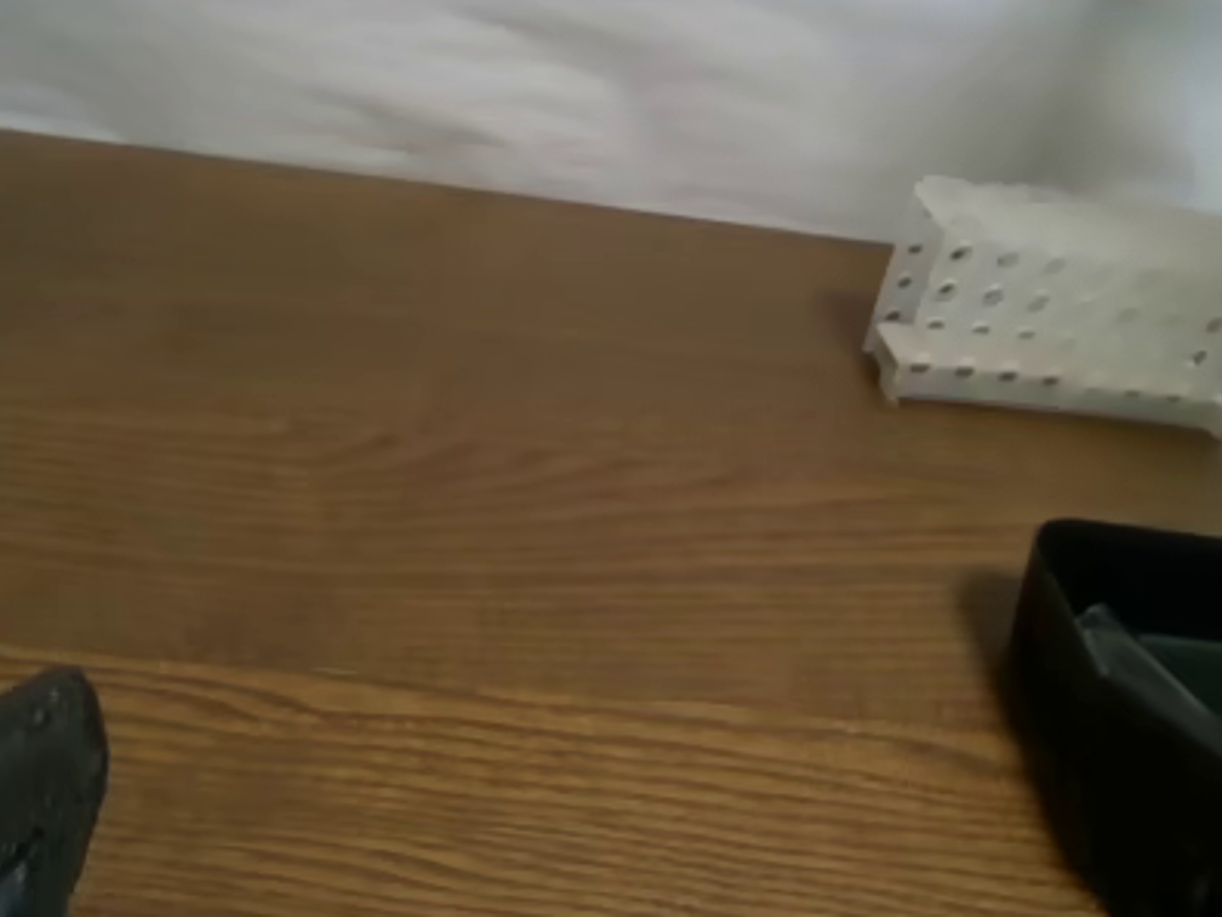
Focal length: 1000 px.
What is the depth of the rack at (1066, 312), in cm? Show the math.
Actual size ≈ 10.6 cm
Edges: (1077, 414), (1100, 197)
Size in pixels = √((1100 − 1077)² + (414 − 197)²) = 218 px
Depth = focal length × actual size / size in pixels = 1000 × 10.6 / 218 = 48.6 cm
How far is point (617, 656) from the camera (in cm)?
32.6
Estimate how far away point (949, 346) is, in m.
0.476
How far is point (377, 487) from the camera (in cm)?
38.2
